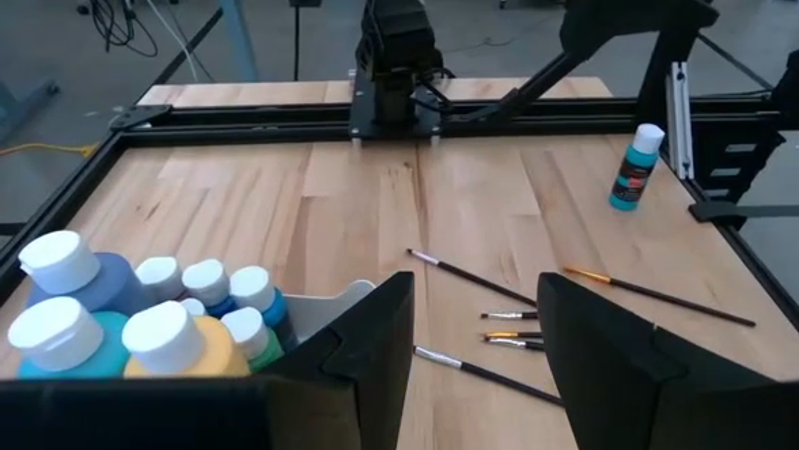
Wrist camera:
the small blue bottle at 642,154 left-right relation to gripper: Right.
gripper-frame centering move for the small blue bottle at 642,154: Right by 0.204 m, then down by 0.039 m.
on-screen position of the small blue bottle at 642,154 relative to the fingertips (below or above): Above.
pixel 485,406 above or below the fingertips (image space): Below.
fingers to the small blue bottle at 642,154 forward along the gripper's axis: 0.364 m.
